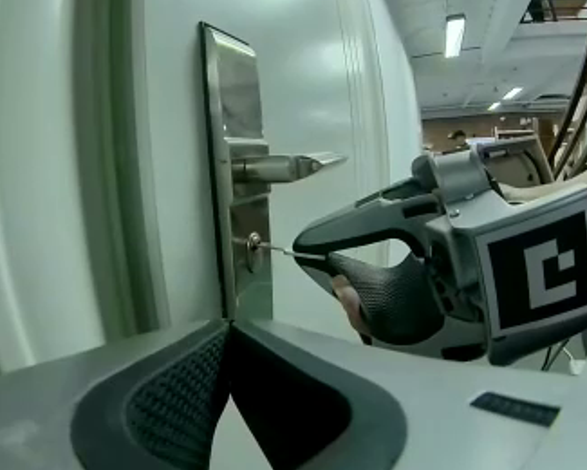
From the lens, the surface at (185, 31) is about 157mm away.
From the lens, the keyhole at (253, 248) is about 247mm away.
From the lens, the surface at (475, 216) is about 138mm away.
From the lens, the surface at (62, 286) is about 119mm away.
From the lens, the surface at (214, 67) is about 180mm away.
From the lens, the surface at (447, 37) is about 2254mm away.
